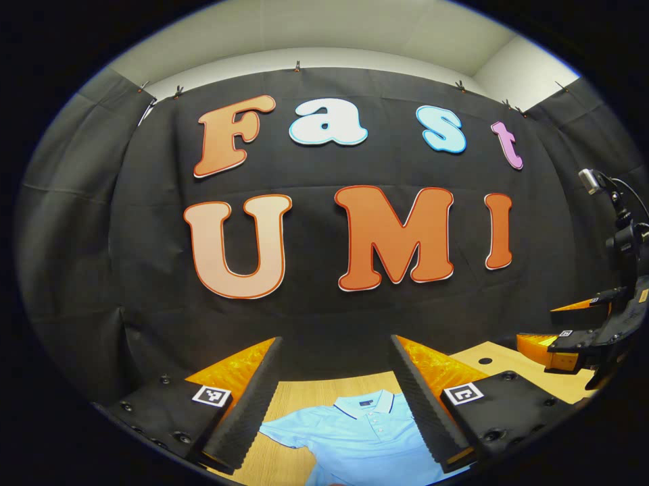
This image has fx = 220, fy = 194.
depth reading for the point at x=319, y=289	57.9cm
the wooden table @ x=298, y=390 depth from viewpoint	55.6cm
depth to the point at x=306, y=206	57.1cm
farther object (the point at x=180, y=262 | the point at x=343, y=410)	the point at x=180, y=262
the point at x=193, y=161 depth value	54.7cm
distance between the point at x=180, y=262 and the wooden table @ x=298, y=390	60.4cm
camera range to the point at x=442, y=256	57.8cm
